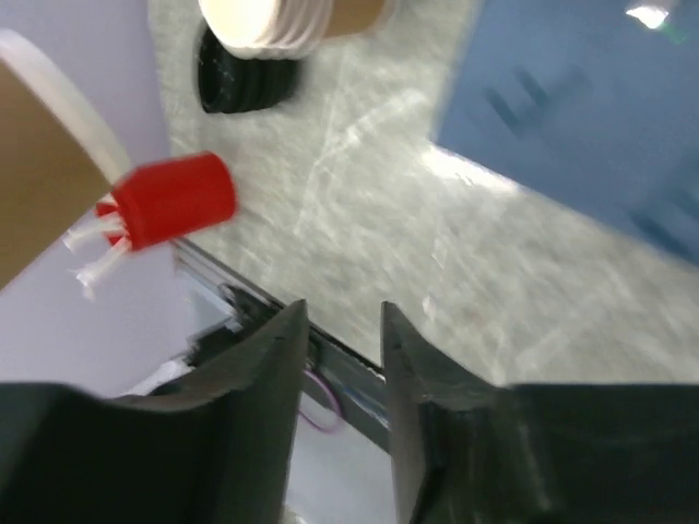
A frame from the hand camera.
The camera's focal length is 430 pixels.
the red cup at x=170, y=199 width (real)	9.6 centimeters
the red cup at x=170, y=199 len	15.1 centimeters
the red cup at x=170, y=199 depth (from camera)	53.5 centimeters
